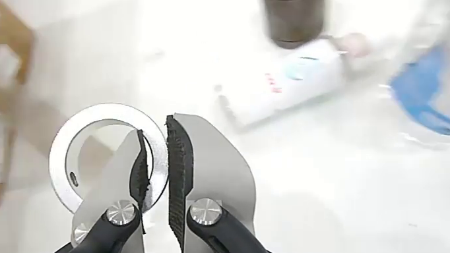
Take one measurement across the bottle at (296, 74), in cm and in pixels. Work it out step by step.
Physical span ≈ 3.8 cm
Edges: (288, 53), (307, 100)
Span in pixels = √((307 − 288)² + (100 − 53)²) = 51 px
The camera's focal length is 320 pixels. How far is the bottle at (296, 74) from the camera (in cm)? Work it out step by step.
Distance from the camera = focal length × physical span / span in pixels = 320 × 3.8 / 51 = 23.8 cm
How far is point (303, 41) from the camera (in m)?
0.27
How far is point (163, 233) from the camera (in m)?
0.26
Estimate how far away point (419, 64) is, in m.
0.17
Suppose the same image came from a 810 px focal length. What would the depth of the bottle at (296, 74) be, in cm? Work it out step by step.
Distance from the camera = focal length × physical span / span in pixels = 810 × 3.8 / 51 = 60.4 cm
